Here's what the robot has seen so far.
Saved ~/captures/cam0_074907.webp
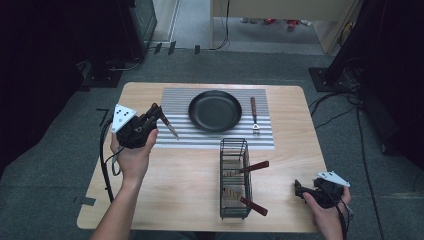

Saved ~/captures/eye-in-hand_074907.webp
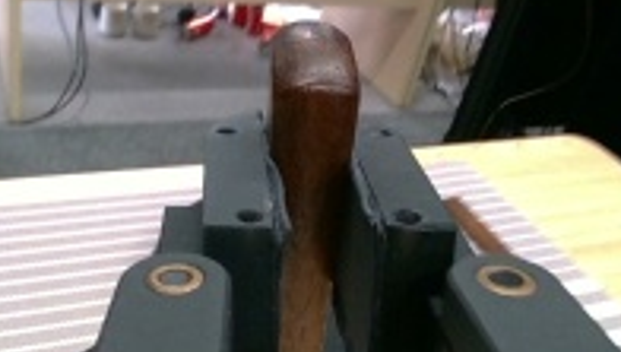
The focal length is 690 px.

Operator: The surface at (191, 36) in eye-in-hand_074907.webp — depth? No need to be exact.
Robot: 234 centimetres
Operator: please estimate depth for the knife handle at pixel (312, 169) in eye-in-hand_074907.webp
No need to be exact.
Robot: 9 centimetres
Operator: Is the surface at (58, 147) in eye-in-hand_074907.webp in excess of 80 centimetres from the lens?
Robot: Yes
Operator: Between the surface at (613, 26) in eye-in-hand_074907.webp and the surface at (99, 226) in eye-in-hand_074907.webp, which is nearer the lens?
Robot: The surface at (99, 226) in eye-in-hand_074907.webp
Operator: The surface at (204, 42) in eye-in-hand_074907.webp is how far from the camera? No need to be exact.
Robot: 232 centimetres
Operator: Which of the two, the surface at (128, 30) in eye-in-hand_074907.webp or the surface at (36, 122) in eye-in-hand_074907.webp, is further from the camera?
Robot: The surface at (128, 30) in eye-in-hand_074907.webp
